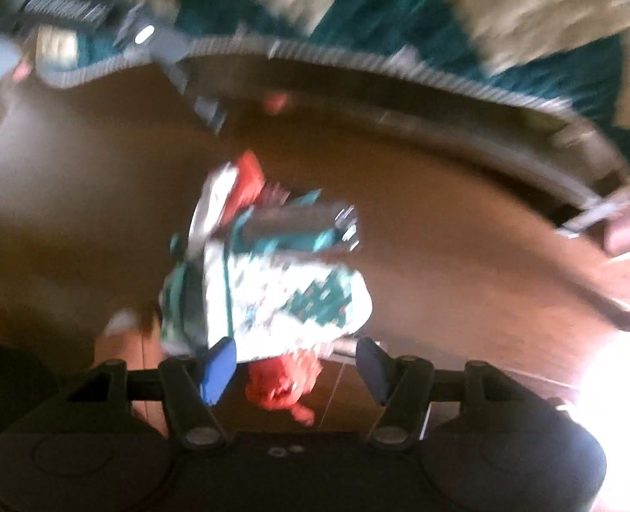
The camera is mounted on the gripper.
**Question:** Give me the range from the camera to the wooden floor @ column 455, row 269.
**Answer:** About 38.0 centimeters

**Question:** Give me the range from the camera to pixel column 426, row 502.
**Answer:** About 3.8 centimeters

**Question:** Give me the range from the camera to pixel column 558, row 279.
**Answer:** About 35.3 centimeters

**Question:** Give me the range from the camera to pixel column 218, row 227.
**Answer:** About 36.4 centimeters

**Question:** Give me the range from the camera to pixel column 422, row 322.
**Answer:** About 37.4 centimeters

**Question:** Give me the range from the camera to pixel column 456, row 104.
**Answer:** About 28.9 centimeters

